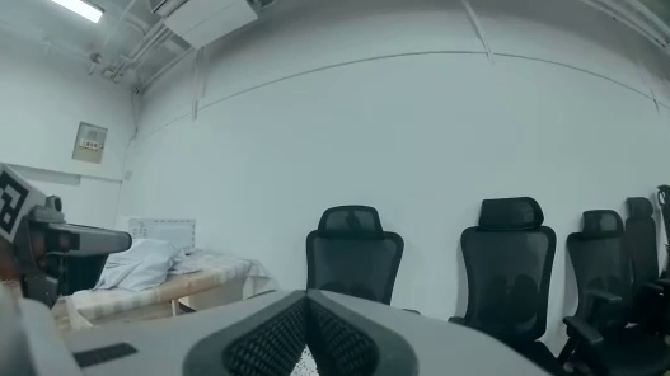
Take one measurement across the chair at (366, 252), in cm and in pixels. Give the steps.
Actual size ~ 50.5 cm
Edge pixels: (307, 240), (400, 260)
Size in pixels = sqrt((400 - 307)**2 + (260 - 240)**2) = 95 px
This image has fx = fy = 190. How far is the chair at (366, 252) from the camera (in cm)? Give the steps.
Depth = focal length * actual size / size in pixels = 190 * 50.5 / 95 = 101.0 cm
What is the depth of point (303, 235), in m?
1.178
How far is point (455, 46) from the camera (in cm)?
90.1
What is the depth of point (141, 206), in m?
2.058
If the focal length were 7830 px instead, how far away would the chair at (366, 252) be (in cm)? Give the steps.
Depth = focal length * actual size / size in pixels = 7830 * 50.5 / 95 = 4162.3 cm
